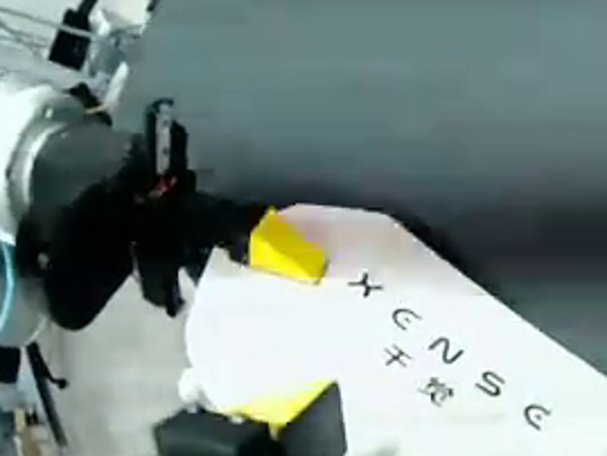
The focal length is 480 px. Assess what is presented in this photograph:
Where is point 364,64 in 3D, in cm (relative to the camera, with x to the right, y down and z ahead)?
(4.5, -13.4, 37.6)

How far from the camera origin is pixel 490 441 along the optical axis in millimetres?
179

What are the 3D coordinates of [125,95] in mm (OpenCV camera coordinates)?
(-267, -172, 624)

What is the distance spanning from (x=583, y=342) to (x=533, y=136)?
143 millimetres

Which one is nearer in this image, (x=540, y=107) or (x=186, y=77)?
(x=540, y=107)

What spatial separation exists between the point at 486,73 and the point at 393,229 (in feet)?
0.435

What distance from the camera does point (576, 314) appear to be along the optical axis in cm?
25.8

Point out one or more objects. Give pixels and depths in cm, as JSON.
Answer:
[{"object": "lid", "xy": [468, 450], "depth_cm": 17.5}]

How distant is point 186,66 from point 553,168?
0.432 metres

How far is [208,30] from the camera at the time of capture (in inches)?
20.44

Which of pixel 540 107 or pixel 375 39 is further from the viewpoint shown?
pixel 375 39

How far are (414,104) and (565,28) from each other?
12.7 cm

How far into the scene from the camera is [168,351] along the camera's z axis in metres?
1.684

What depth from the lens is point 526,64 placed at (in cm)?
29.1

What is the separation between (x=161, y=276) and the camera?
0.905 feet

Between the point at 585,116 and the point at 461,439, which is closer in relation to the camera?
the point at 461,439

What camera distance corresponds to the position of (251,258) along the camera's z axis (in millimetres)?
246

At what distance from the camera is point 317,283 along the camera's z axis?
0.252m
